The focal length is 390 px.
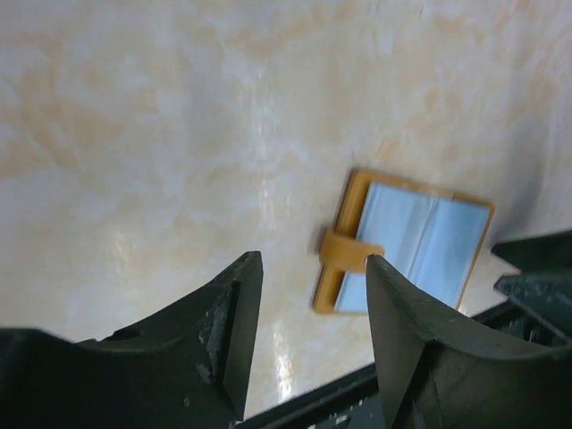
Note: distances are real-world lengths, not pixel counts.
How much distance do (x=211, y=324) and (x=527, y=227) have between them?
0.380m

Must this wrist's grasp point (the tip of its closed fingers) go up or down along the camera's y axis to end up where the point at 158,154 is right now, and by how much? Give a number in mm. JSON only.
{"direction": "up", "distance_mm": 49}

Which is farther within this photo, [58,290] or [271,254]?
[271,254]

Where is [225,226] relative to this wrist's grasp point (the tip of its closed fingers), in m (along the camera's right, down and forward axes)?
(-0.044, -0.012, 0.075)

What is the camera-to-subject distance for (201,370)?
74mm

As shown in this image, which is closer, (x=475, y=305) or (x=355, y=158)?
(x=355, y=158)

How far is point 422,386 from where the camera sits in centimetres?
6.9

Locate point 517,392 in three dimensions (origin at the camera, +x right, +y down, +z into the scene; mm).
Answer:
(27, 21, 43)

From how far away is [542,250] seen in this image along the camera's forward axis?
1.058ft

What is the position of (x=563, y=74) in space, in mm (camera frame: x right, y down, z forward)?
(244, -123, 321)

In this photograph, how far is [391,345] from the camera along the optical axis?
0.097m

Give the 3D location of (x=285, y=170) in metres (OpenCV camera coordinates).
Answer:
(0.000, -0.026, 0.230)

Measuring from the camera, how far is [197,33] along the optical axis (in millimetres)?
188

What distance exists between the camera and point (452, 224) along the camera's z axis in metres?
0.301

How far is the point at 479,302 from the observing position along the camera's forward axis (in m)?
0.365

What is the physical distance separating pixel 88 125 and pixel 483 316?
0.380m

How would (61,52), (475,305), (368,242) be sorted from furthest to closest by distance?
(475,305)
(368,242)
(61,52)

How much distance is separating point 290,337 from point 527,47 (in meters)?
0.289

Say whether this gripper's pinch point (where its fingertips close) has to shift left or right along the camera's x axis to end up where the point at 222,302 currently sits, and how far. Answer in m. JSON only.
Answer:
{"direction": "left", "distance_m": 0.025}

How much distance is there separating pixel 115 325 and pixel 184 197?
0.258ft

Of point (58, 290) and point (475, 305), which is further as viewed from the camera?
point (475, 305)

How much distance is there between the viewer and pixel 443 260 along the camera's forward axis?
30.8cm

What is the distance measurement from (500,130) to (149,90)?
0.270 metres

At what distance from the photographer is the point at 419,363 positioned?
0.232ft

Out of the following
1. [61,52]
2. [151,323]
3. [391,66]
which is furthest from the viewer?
[391,66]

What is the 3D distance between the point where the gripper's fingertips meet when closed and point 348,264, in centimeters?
10.1

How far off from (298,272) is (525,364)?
21.8 cm
